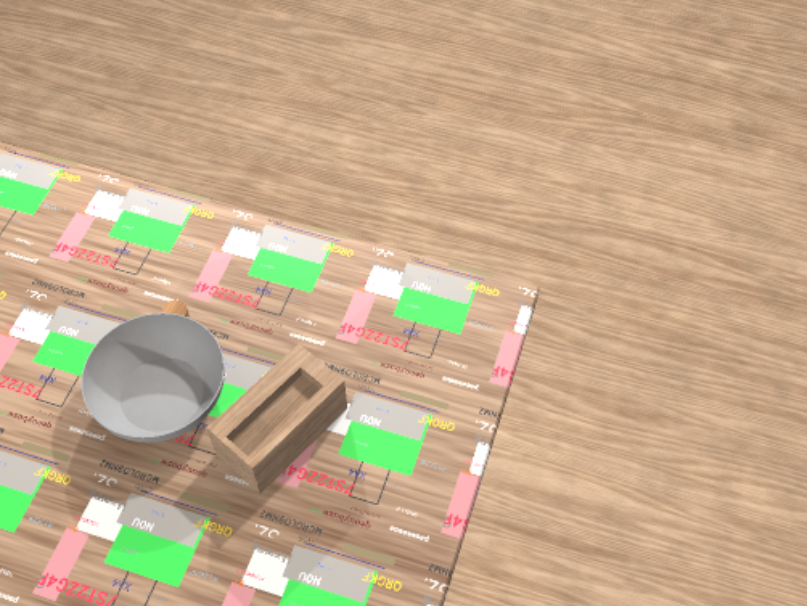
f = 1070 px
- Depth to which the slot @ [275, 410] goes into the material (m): 0.016
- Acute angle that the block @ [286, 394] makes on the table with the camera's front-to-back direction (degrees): 42
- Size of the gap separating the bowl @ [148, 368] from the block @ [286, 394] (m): 0.019
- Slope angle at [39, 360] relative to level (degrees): 0
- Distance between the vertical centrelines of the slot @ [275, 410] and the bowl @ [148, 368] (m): 0.135
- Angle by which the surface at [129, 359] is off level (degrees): 44
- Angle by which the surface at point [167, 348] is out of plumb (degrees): 48
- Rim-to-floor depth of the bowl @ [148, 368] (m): 0.045
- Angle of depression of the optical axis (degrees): 58
